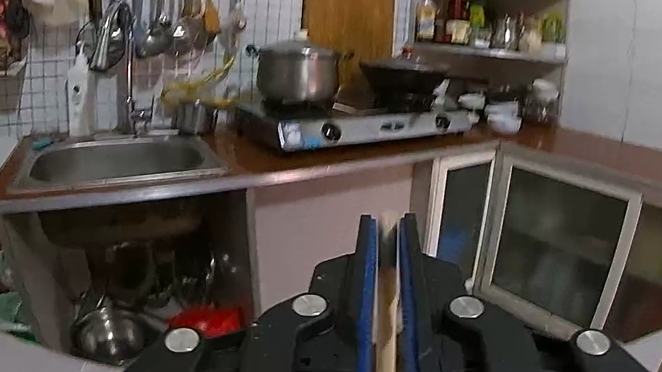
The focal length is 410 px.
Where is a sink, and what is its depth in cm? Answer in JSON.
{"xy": [119, 163], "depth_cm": 83.9}
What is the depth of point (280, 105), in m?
1.158
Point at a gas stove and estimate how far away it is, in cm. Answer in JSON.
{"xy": [361, 123], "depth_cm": 112.0}
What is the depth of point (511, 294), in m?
1.447
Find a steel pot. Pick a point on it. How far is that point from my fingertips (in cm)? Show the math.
Where the fingertips would meet: at (385, 234), depth: about 13.1 cm
Steel pot: at (298, 71), depth: about 110.8 cm
Forward = object depth - fingertip depth = 110.8 - 13.1 = 97.7 cm
Right of the fingertips: about -24.3 cm
Down from the fingertips: about -19.1 cm
Distance = sqrt(forward^2 + right^2 + down^2) = sqrt(97.7^2 + (-24.3)^2 + (-19.1)^2) = 102.5 cm
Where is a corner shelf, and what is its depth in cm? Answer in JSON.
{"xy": [493, 18], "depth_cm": 184.1}
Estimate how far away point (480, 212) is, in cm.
145.4
